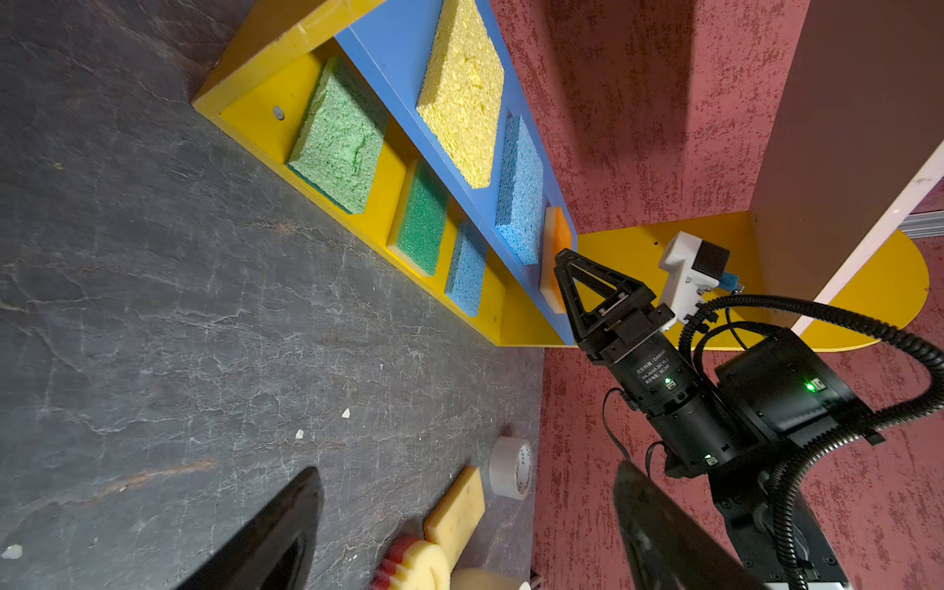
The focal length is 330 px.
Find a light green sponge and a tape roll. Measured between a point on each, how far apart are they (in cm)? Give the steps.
Light green sponge: at (339, 142), depth ≈ 29.3 cm
Tape roll: at (513, 459), depth ≈ 56.4 cm
Difference in the image plane ≈ 43.3 cm
Depth difference = 56.4 - 29.3 = 27.1 cm
Distance = √(difference in the image plane² + depth difference²) = √(43.3² + 27.1²) = 51.1 cm
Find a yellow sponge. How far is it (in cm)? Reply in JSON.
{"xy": [463, 82], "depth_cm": 23.0}
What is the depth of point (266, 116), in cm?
25.8
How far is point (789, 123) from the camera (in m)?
0.334
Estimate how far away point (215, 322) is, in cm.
23.1
